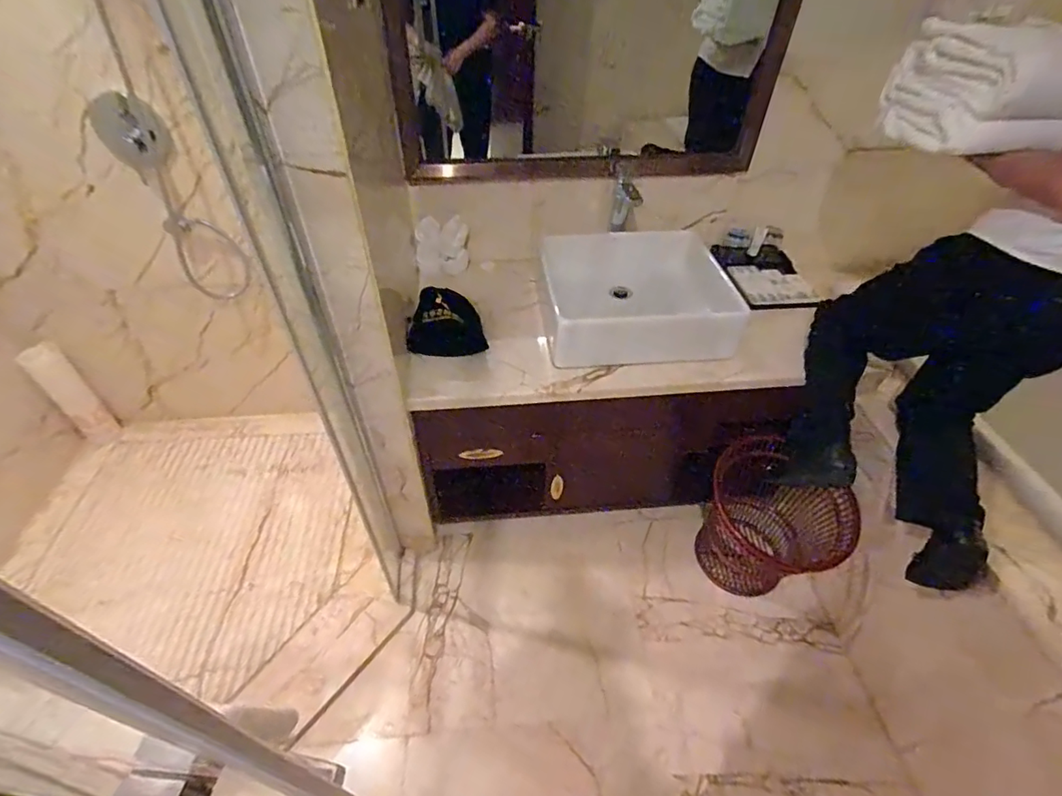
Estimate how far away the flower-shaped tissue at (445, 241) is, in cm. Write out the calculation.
Edges: (454, 215), (454, 275)
Real size ≈ 18.2 cm
Size in pixels = 275 − 215 = 60 px
Focal length ≈ 500 px
Depth = focal length × real size / size in pixels = 500 × 18.2 / 60 = 151.7 cm
